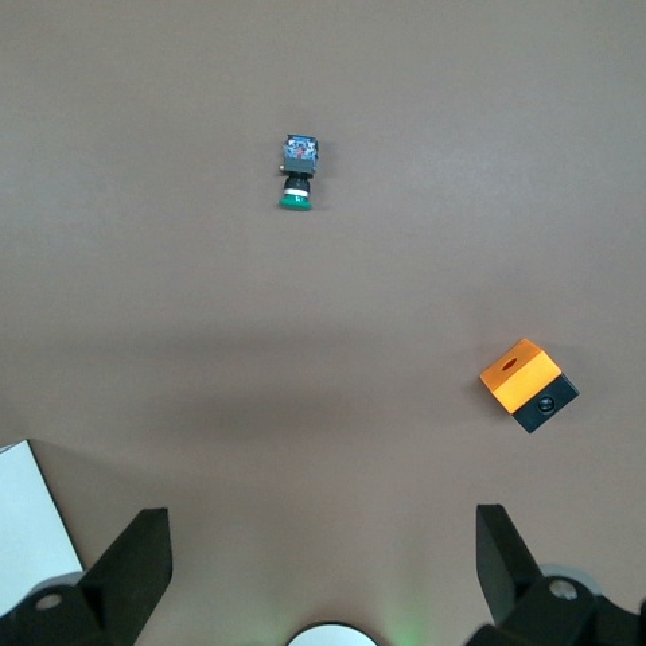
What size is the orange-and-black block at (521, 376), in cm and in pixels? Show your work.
Real span ≈ 8.7 cm
Endpoints: (504, 355), (554, 414)
Span in the image = √((554 − 504)² + (414 − 355)²) = 77 px
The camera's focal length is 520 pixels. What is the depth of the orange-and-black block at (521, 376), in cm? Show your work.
Distance from the camera = focal length × real span / span in the image = 520 × 8.7 / 77 = 58.8 cm
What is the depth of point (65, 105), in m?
0.608
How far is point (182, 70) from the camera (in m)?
0.596
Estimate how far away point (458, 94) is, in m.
0.588
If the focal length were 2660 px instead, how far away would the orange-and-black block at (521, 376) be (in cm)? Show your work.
Distance from the camera = focal length × real span / span in the image = 2660 × 8.7 / 77 = 300.5 cm
